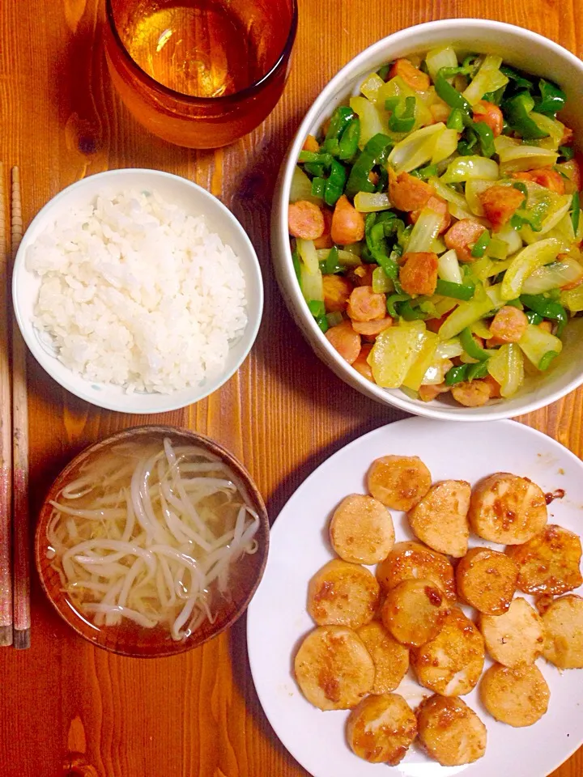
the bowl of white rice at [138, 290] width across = 11.4 cm
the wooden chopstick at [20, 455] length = 23.1 cm
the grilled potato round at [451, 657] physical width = 4.1 cm
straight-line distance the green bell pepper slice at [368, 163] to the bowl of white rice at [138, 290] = 11.7 cm
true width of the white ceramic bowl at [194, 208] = 11.4 cm
